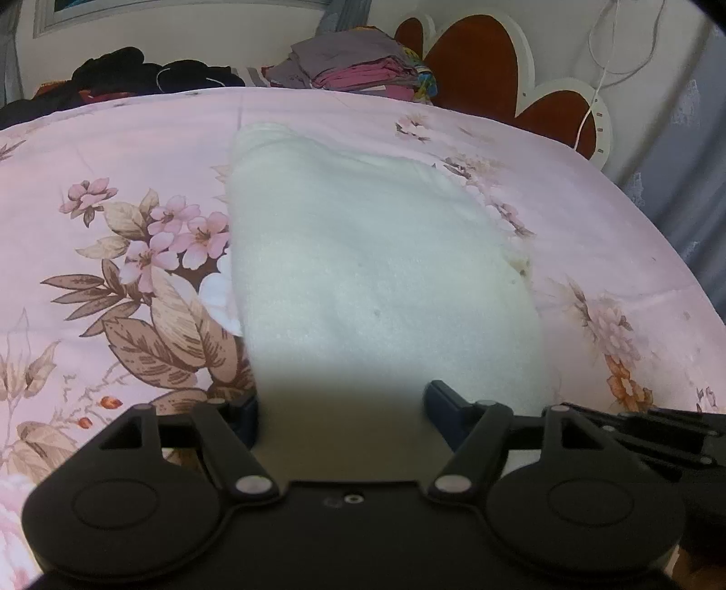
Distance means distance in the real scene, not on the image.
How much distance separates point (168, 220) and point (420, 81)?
4.486ft

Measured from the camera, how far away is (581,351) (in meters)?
0.229

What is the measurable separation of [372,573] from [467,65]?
158.1 cm

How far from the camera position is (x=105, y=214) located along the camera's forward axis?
184mm

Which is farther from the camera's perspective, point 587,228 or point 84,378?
point 587,228

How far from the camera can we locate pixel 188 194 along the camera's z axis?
215 millimetres

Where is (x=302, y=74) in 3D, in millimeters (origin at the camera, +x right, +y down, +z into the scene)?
(-227, -997, 1178)

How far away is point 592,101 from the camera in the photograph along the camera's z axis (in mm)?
707

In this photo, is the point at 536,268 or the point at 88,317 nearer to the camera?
the point at 88,317

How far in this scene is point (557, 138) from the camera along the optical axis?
0.857 meters

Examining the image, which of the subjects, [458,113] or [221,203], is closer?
[221,203]

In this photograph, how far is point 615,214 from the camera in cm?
50.1

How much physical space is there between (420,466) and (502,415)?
63mm

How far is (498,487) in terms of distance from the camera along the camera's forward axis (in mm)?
56

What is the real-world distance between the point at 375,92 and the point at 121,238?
1238mm

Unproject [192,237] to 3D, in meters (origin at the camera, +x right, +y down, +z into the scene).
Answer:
(-0.102, -0.044, 0.191)

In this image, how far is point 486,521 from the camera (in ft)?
0.157

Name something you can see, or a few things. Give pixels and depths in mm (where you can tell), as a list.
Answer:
- pink floral bedspread [114,159]: 222 mm
- white knit garment [372,254]
